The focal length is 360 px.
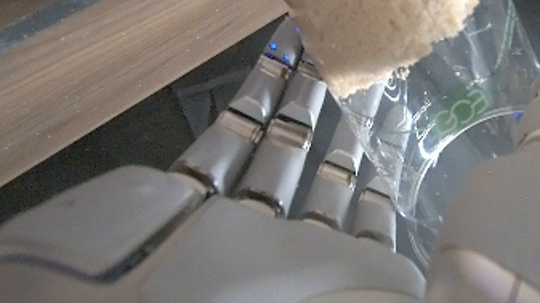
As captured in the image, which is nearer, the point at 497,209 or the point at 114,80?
the point at 497,209

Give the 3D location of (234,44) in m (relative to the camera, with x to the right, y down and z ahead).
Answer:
(-0.042, -0.132, 0.496)

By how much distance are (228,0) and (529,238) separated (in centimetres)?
32.5

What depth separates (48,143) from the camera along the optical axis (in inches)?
16.46

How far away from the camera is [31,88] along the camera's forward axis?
0.278m

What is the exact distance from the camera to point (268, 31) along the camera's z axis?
0.496 metres

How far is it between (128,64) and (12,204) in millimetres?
247

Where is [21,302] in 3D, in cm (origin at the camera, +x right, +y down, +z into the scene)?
(-3.4, 2.0, 6.2)

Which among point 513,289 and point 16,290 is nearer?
point 513,289

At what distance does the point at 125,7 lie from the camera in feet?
0.803

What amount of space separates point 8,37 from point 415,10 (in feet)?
0.670

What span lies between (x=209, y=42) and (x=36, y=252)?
1.237 ft

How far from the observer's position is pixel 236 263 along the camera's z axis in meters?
0.069

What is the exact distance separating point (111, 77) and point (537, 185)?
34.7 centimetres

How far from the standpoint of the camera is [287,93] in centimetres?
12.5

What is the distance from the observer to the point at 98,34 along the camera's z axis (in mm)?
259

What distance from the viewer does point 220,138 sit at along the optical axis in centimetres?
11.3

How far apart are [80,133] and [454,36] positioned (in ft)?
1.446

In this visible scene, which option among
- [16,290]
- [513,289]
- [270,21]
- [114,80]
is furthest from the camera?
[270,21]

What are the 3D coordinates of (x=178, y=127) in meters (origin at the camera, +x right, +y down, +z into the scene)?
(-0.109, -0.029, 0.498)

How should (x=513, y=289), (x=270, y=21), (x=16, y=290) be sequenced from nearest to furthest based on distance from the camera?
1. (x=513, y=289)
2. (x=16, y=290)
3. (x=270, y=21)

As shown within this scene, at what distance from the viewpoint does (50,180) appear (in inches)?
19.23

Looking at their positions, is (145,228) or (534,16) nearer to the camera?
(145,228)
